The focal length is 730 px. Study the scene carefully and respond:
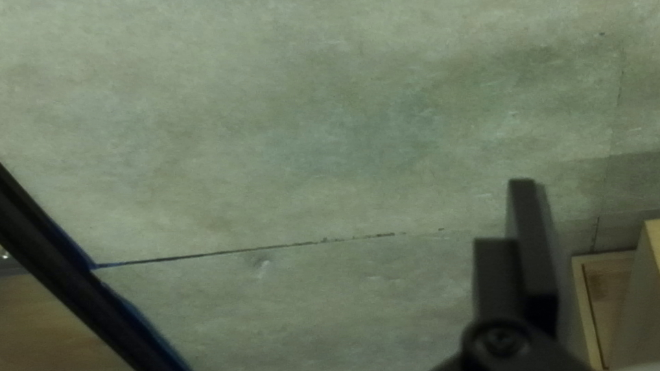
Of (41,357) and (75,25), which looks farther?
(41,357)

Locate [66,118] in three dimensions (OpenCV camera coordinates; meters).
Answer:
(-0.120, -0.031, 0.364)

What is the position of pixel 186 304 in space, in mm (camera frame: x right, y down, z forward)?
(-92, 78, 506)

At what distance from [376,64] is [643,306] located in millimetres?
158

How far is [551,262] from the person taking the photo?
11.4 centimetres

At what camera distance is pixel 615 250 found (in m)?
0.443

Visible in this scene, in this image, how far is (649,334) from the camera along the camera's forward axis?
0.294 metres

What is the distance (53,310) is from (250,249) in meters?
0.151

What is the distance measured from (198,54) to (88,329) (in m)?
0.280

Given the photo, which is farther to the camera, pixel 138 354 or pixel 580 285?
pixel 138 354

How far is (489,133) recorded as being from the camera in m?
0.359

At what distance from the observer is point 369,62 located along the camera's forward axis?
325 millimetres

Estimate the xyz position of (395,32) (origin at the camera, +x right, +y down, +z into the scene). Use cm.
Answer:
(2.8, -6.5, 31.0)

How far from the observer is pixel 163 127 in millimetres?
366

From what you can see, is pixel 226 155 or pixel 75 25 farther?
pixel 226 155

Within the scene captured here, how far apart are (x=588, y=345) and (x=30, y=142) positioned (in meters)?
0.314

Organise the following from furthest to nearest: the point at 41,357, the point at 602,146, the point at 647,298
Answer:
1. the point at 41,357
2. the point at 602,146
3. the point at 647,298

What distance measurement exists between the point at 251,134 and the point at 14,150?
115 mm

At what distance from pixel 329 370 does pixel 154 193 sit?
25.3cm

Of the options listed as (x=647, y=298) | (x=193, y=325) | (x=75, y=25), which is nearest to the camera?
(x=647, y=298)

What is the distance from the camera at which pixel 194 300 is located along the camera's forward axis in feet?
1.644

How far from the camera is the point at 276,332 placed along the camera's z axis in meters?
0.541

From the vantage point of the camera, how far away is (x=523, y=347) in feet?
0.332
